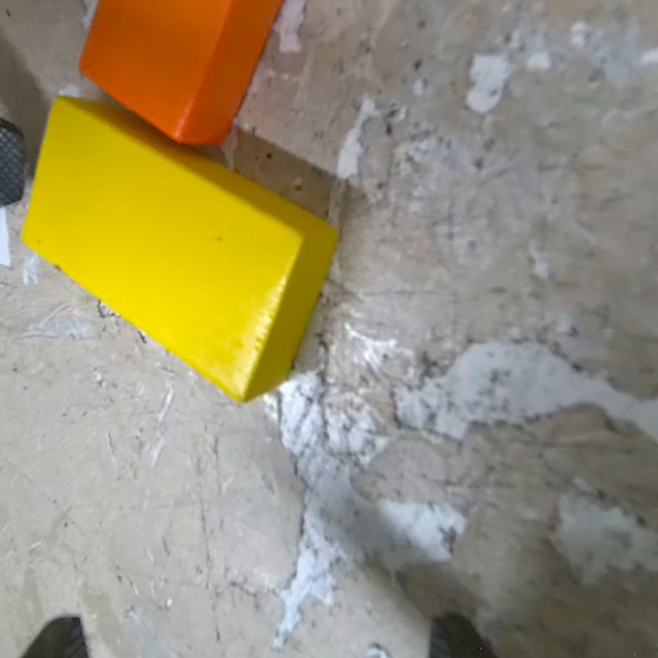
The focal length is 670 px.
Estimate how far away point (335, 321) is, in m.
0.12
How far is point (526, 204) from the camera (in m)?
0.10
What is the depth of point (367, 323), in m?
0.12
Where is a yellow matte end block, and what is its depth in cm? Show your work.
Location: (177, 239)
Edges: (126, 318), (213, 162)
Apparent size = √((213 − 126)² + (318 − 162)²) = 179 px
True size ≈ 3.1 cm
Depth = focal length × true size ÷ apparent size = 670 × 3.1 ÷ 179 = 11.6 cm
